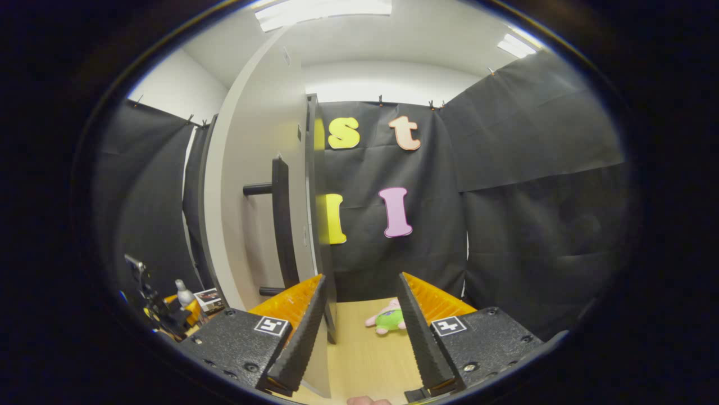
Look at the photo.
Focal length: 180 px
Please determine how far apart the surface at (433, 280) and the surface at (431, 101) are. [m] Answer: 1.419m
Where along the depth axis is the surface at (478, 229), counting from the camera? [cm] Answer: 87.1cm
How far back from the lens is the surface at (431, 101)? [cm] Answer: 105.4cm
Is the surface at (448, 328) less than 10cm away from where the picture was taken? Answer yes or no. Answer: Yes
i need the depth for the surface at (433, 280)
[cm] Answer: 98.8cm
